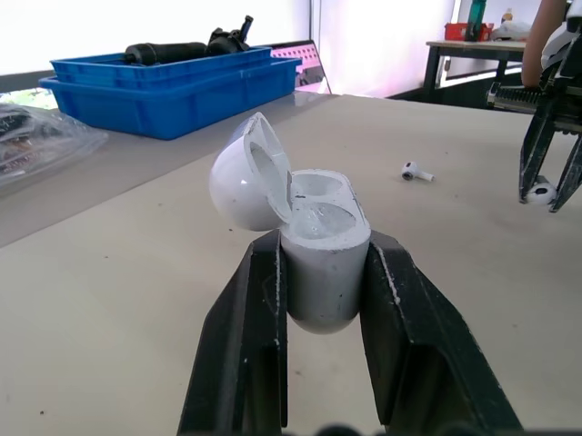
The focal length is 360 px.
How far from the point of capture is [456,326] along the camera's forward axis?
0.207ft

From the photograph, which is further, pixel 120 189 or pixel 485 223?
pixel 120 189

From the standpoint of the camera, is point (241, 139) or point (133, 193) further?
point (133, 193)

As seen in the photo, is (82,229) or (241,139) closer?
(241,139)

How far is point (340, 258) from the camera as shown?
0.072 meters

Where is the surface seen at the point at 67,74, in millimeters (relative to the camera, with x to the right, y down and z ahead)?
(-296, -189, 460)

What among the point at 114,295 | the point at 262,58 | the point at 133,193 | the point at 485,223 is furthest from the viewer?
the point at 262,58

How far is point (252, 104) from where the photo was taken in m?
0.574

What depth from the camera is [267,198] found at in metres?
0.070

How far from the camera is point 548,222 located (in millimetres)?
247

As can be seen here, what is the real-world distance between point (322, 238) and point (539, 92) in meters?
0.237

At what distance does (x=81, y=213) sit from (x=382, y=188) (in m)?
0.242

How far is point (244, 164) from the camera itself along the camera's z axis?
0.069 metres

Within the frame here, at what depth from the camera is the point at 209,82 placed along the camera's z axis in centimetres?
46.1

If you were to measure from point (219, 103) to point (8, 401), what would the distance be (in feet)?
1.403

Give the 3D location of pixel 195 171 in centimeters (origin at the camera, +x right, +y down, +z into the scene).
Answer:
(-9.5, -4.6, 34.7)

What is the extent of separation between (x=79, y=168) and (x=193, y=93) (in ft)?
0.529

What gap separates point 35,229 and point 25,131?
14.5 cm

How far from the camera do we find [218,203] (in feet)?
0.240

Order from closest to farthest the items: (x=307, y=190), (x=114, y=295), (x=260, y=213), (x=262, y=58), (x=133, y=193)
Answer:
(x=260, y=213), (x=307, y=190), (x=114, y=295), (x=133, y=193), (x=262, y=58)

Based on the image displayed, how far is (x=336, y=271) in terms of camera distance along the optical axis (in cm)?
7.4

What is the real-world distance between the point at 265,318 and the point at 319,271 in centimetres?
1.7

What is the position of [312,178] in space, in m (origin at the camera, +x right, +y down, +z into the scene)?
(0.005, -0.012, 0.106)
